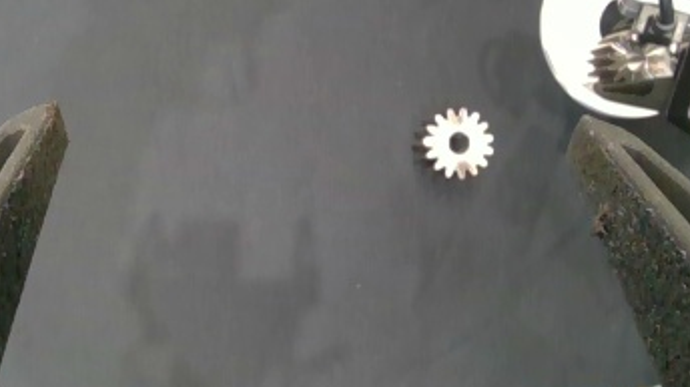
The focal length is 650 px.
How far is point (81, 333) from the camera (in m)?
0.460
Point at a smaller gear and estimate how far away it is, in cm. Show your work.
Position in the image: (458, 139)
Opposite edges: (422, 143), (492, 143)
Size in pixels = 492 - 422 = 70 px
True size ≈ 5.1 cm
Distance = focal length * true size / size in pixels = 650 * 5.1 / 70 = 47.4 cm
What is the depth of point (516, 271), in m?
0.489
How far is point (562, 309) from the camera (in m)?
0.490
